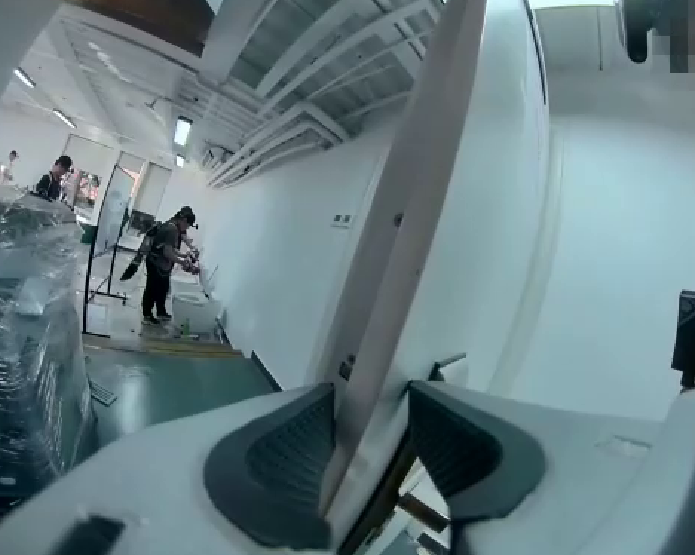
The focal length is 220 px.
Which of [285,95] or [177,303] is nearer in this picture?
[285,95]

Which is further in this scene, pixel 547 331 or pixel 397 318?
pixel 547 331

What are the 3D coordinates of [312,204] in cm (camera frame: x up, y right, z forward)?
(61.7, -29.6, 182.5)

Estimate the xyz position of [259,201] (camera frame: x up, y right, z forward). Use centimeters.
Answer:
(91.0, -105.7, 251.9)

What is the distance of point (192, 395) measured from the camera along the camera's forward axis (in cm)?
131.7

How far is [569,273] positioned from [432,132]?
91.5 cm

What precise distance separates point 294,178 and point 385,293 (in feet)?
7.54

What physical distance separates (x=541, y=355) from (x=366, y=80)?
1894 millimetres

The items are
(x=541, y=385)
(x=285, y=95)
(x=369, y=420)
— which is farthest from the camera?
(x=285, y=95)

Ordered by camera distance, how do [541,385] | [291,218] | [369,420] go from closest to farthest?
1. [369,420]
2. [541,385]
3. [291,218]

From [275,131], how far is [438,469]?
2.47 m

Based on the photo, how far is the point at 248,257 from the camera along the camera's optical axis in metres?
2.41

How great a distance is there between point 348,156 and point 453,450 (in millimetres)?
1893

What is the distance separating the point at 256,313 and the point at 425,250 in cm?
225.8

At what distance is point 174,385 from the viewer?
52.57 inches

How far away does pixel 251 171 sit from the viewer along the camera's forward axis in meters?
2.80

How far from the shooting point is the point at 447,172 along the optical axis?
8.7 cm

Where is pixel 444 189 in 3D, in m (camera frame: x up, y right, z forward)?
(0.038, 0.041, 0.087)

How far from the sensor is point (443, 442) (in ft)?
0.22

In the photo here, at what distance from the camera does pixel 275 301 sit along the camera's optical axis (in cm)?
192.3

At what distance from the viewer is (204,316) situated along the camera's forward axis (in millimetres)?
2439

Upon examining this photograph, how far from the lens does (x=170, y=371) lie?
4.774 feet

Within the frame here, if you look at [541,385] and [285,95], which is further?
[285,95]
